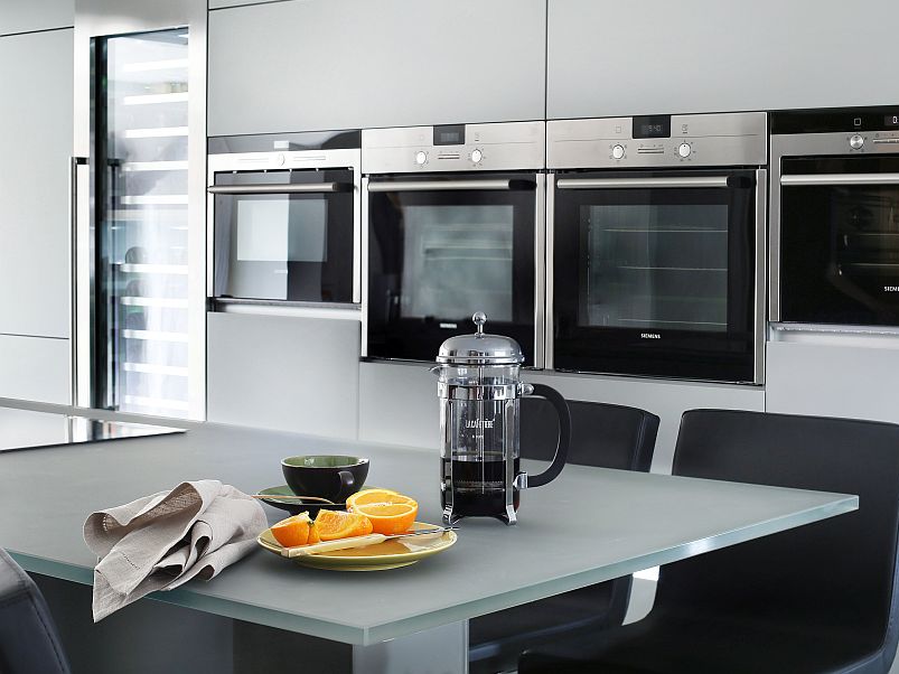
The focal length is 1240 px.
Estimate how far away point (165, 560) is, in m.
1.30
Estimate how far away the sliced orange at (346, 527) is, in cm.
135.3
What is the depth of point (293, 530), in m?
1.32
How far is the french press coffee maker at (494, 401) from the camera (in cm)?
158.1
